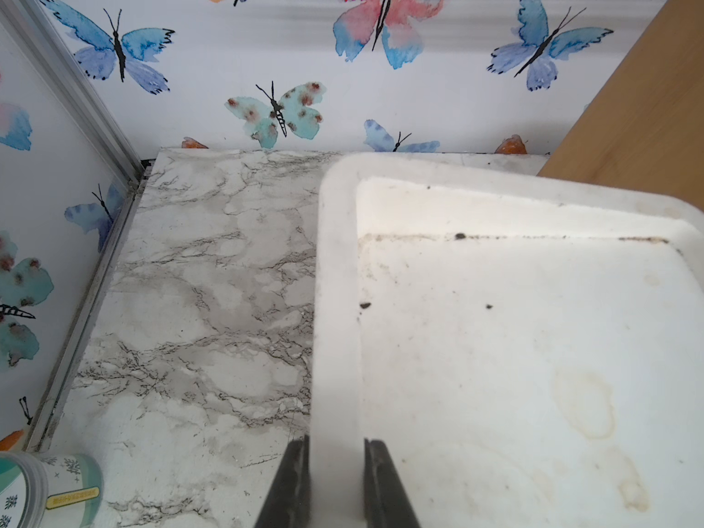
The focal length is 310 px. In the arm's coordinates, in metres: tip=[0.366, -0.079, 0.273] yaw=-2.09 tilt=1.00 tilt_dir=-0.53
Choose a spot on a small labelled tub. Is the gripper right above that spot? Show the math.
Small labelled tub: pixel (3, 504)
Where the gripper would land: (330, 451)
Error right in the picture ~ -0.245 m
Error up in the picture ~ -0.026 m
Picture right, in the arm's axes = (cos(yaw), sin(yaw)) = (cos(-2.09), sin(-2.09)) = (-0.496, -0.868)
Picture up, in the arm's axes = (-sin(yaw), cos(yaw)) = (0.868, -0.496)
Move = error right * picture right + error up * picture up = -0.245 * (-0.496, -0.868) + (-0.026) * (0.868, -0.496) = (0.099, 0.226) m
Target = tip + move = (0.366, -0.079) + (0.099, 0.226) = (0.465, 0.147) m
Length of the move = sqrt(0.099**2 + 0.226**2) = 0.247 m
Lined up (within 0.02 m)? 0.247 >= 0.02, so no
